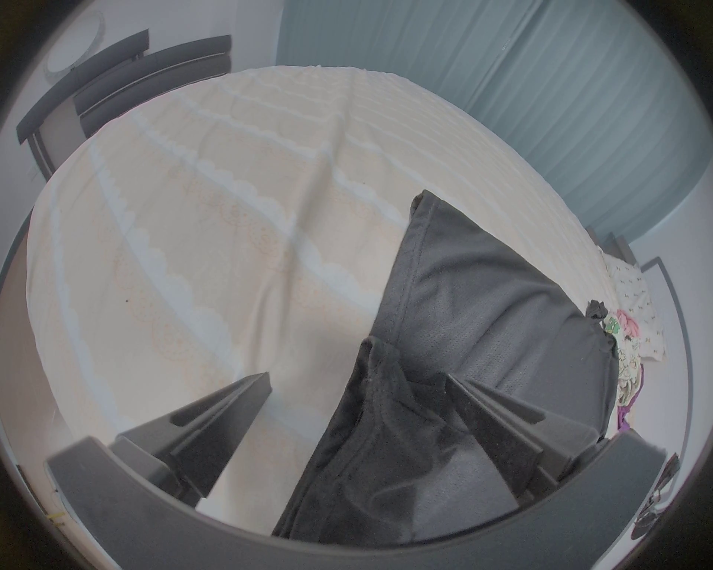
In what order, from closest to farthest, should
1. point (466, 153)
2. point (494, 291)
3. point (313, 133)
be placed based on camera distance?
point (494, 291) → point (313, 133) → point (466, 153)

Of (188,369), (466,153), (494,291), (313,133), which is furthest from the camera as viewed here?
(466,153)

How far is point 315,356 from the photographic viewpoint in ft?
0.30

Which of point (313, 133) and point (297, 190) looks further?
point (313, 133)

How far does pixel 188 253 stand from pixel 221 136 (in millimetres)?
150

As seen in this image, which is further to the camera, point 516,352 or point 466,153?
point 466,153

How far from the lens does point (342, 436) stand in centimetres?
7.7

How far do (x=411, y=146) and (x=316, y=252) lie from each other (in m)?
0.23

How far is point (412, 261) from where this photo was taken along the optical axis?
0.427 ft

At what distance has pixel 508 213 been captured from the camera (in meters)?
0.24

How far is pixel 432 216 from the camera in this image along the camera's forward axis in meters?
0.14

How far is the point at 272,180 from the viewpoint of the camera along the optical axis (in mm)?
131

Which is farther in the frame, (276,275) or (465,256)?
(465,256)

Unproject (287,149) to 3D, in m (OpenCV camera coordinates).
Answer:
(-0.064, -0.128, 0.153)

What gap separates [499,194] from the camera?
25.8cm

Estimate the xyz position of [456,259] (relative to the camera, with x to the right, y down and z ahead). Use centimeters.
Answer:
(7.8, -2.0, 14.0)

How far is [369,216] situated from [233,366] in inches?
5.12

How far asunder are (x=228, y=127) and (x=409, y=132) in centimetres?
25.8

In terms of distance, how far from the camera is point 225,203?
0.11 m

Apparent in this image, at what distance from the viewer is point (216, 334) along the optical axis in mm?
82

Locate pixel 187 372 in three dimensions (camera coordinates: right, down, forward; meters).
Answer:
(-0.081, 0.042, 0.070)

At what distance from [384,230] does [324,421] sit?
0.13 metres
